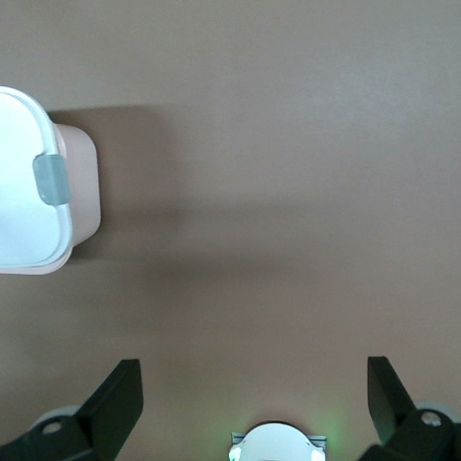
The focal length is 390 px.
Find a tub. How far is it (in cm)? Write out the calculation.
Location: (83, 188)
Edges: (31, 97), (31, 274)
Apparent size = 274 − 97 = 177 px
Real size ≈ 25.0 cm
Depth = focal length × real size ÷ apparent size = 390 × 25.0 ÷ 177 = 55.1 cm
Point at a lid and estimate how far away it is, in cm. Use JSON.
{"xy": [1, 182], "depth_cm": 50.8}
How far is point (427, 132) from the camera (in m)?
0.610
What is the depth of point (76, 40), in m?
0.619
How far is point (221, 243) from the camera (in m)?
0.675
